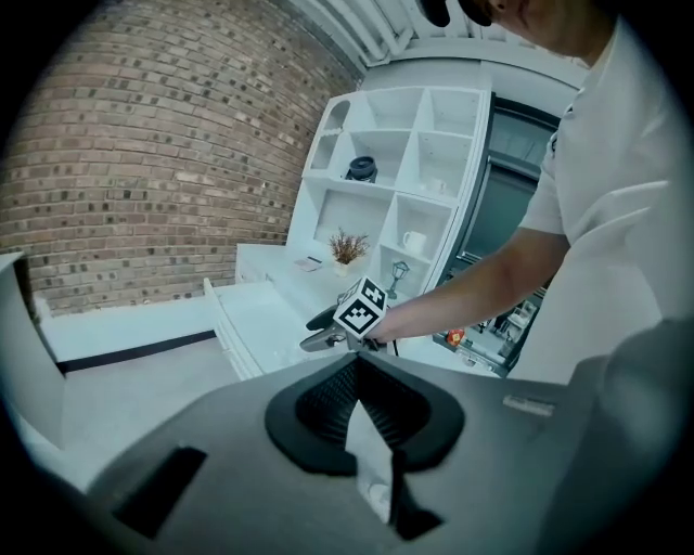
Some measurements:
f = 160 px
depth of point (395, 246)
29.9 in
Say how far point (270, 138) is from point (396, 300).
50.2 in
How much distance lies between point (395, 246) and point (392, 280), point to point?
7.8 in
